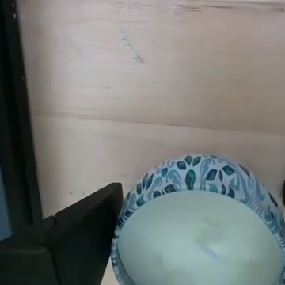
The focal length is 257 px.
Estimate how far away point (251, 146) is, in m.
0.09
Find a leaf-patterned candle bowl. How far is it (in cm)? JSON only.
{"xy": [200, 220], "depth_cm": 8.4}
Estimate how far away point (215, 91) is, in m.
0.09
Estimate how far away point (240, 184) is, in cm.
8.4
